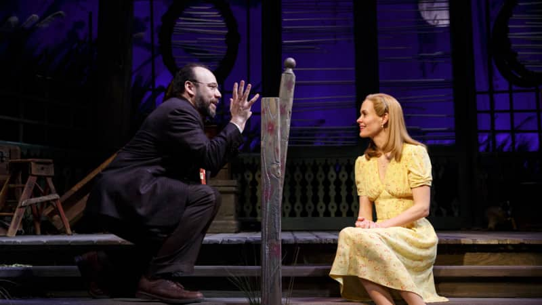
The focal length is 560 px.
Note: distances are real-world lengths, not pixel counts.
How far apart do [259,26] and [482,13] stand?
318 cm

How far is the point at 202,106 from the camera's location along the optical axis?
3221 millimetres

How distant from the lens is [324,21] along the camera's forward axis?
700 cm

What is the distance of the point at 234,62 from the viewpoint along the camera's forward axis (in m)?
7.33

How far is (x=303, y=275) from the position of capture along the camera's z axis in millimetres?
3723

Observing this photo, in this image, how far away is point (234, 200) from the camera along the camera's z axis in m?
5.95

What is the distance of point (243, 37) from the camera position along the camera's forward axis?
7.99 m

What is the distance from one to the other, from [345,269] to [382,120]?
0.93 metres

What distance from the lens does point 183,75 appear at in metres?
3.24

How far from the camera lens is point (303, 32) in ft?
23.0

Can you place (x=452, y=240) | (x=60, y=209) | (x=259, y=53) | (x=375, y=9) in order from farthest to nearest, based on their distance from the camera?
(x=259, y=53), (x=375, y=9), (x=60, y=209), (x=452, y=240)

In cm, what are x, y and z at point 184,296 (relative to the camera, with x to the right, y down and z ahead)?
(-45, 76, 295)

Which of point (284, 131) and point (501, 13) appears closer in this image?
point (284, 131)

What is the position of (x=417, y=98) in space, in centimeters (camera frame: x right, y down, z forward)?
(179, -66, 686)

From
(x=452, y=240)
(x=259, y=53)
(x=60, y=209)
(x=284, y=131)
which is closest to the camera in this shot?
(x=284, y=131)

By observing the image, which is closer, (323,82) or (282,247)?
(282,247)

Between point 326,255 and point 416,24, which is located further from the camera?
point 416,24

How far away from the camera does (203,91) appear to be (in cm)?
321

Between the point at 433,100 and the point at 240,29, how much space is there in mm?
2947

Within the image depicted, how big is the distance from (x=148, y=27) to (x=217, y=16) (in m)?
1.68

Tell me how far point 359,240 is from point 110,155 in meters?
4.51

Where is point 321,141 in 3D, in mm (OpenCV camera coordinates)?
(625, -138, 6941)

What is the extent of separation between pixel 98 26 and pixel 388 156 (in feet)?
16.0
